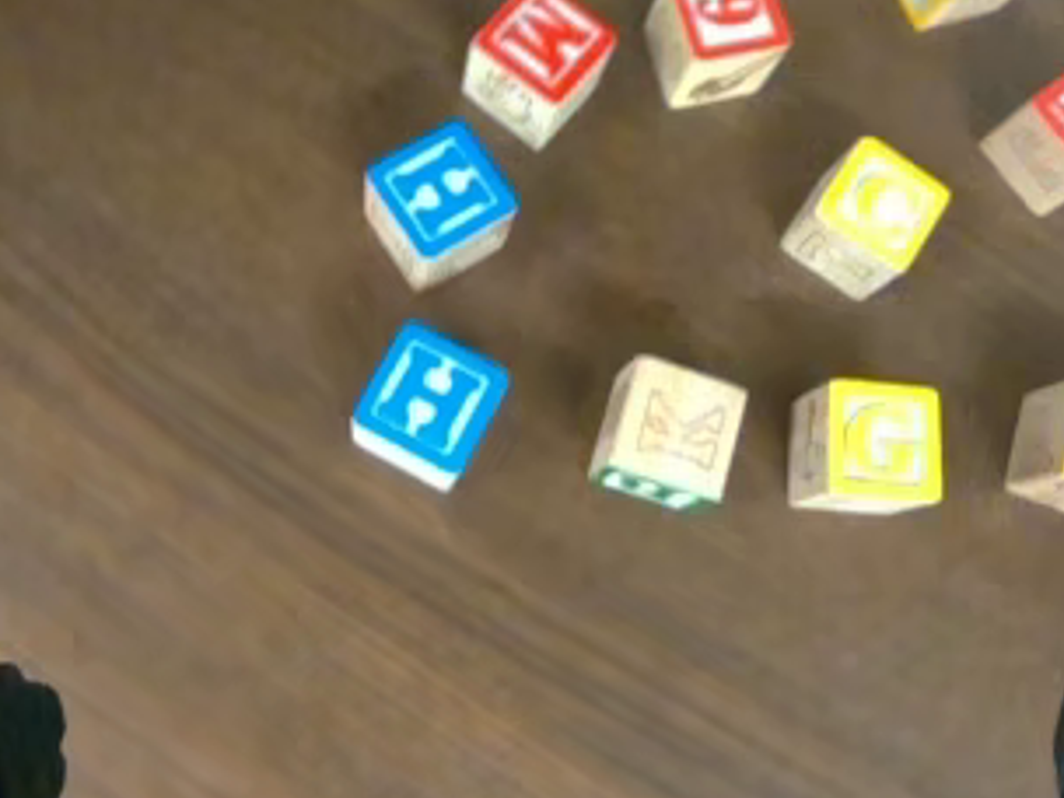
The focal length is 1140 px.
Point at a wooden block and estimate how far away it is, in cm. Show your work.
Pixel: (666, 446)
Endpoints: (648, 498), (690, 372)
Apparent size = √((690 - 648)² + (498 - 372)²) = 133 px
True size ≈ 3.4 cm
Depth = focal length · true size / apparent size = 1140 · 3.4 / 133 = 29.1 cm
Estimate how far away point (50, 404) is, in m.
0.30
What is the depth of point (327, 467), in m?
0.31
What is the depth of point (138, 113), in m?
0.33
